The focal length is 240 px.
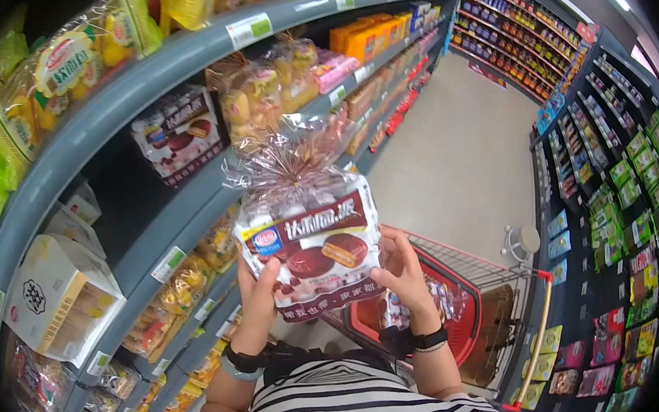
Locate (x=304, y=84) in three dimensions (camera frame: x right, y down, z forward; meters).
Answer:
(-0.059, -0.297, 0.541)

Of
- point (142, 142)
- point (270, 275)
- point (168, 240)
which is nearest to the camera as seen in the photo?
point (270, 275)

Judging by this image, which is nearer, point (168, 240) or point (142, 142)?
point (142, 142)

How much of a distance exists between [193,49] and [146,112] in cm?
16.6

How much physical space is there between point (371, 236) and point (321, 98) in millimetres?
460

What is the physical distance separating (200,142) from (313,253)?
33.0cm

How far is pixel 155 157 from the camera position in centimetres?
35.8

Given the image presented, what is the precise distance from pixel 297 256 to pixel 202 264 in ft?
1.20

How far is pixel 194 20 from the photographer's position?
0.21m

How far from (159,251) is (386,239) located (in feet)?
1.31

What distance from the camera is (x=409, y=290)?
31.0 cm

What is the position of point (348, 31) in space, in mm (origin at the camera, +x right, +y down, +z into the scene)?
(64, -560, 639)

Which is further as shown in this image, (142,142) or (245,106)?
(245,106)

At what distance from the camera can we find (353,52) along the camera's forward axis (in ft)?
2.16

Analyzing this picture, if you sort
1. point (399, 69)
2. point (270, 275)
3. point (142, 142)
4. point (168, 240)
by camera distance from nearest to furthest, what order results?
point (270, 275) < point (142, 142) < point (168, 240) < point (399, 69)

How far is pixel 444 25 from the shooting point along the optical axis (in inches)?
62.99

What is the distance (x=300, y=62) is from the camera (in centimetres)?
48.0

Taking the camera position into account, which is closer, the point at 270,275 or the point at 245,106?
the point at 270,275

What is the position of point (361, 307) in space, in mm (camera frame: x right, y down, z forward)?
(103, 328, 732)

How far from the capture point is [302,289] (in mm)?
291

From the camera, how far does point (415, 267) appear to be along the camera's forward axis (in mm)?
329

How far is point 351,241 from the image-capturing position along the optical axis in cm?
28.4

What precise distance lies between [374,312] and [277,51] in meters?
0.75
